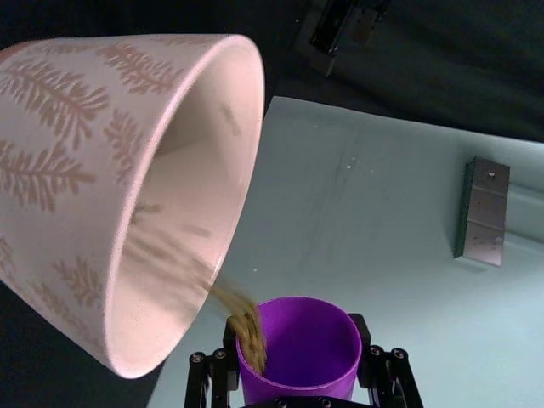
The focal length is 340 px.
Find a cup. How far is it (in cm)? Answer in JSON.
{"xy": [125, 131], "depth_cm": 7.7}
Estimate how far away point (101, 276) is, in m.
0.075
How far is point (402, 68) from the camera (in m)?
0.795
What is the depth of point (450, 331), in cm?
71.4
